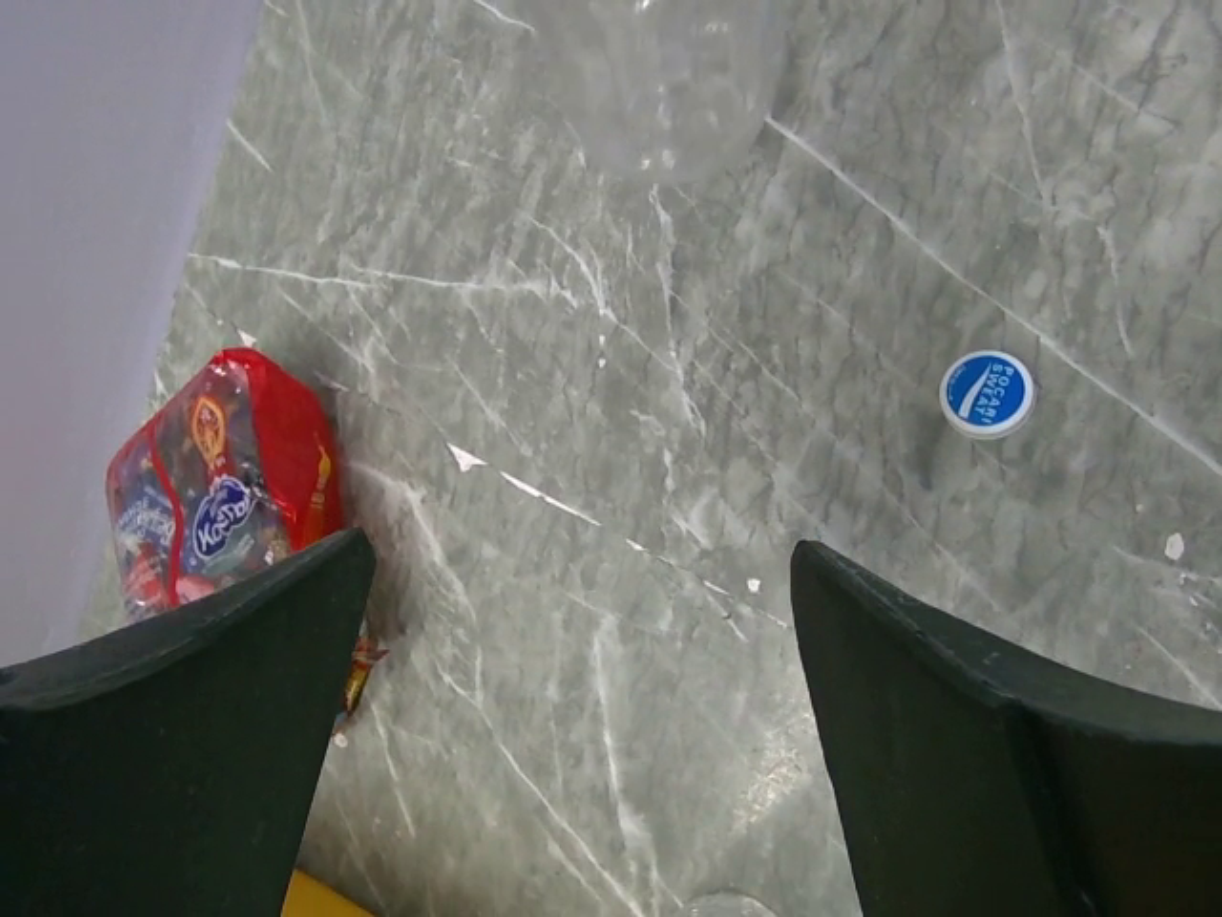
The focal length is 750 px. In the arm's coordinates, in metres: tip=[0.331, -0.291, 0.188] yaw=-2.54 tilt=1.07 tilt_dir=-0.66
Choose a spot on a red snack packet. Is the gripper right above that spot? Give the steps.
Red snack packet: at (222, 486)
Spot straight below the gripper: (803, 549)
Gap right in the image: about -0.273 m
Gap up in the image: about 0.028 m
Image right, in the arm's axes = (cos(yaw), sin(yaw)) = (cos(-2.54), sin(-2.54)) = (-0.824, -0.566)
Image up, in the arm's axes = (-sin(yaw), cos(yaw)) = (0.566, -0.824)
Move = gap right * image right + gap up * image up = -0.273 * (-0.824, -0.566) + 0.028 * (0.566, -0.824) = (0.241, 0.131) m
New position = tip + move = (0.331, -0.291) + (0.241, 0.131) = (0.572, -0.160) m
Length of the move = sqrt(0.241^2 + 0.131^2) = 0.274 m
Lined up (within 0.02 m)? 0.274 >= 0.02, so no
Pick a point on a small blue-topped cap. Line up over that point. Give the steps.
Small blue-topped cap: at (986, 392)
Spot straight below the gripper: (803, 549)
Gap right in the image: about 0.068 m
Gap up in the image: about 0.054 m
Image right, in the arm's axes = (cos(yaw), sin(yaw)) = (cos(-2.54), sin(-2.54)) = (-0.824, -0.566)
Image up, in the arm's axes = (-sin(yaw), cos(yaw)) = (0.566, -0.824)
Move = gap right * image right + gap up * image up = 0.068 * (-0.824, -0.566) + 0.054 * (0.566, -0.824) = (-0.025, -0.083) m
New position = tip + move = (0.331, -0.291) + (-0.025, -0.083) = (0.306, -0.374) m
Length of the move = sqrt((-0.025)^2 + (-0.083)^2) = 0.087 m
Lined up before moving (within 0.02 m)? 0.087 >= 0.02, so no
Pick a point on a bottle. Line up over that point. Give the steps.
Bottle: at (663, 81)
Spot straight below the gripper: (803, 549)
Gap right in the image: about -0.056 m
Gap up in the image: about 0.211 m
Image right, in the arm's axes = (cos(yaw), sin(yaw)) = (cos(-2.54), sin(-2.54)) = (-0.824, -0.566)
Image up, in the arm's axes = (-sin(yaw), cos(yaw)) = (0.566, -0.824)
Move = gap right * image right + gap up * image up = -0.056 * (-0.824, -0.566) + 0.211 * (0.566, -0.824) = (0.166, -0.142) m
New position = tip + move = (0.331, -0.291) + (0.166, -0.142) = (0.497, -0.433) m
Length of the move = sqrt(0.166^2 + (-0.142)^2) = 0.218 m
Lined up before moving (within 0.02 m)? 0.218 >= 0.02, so no
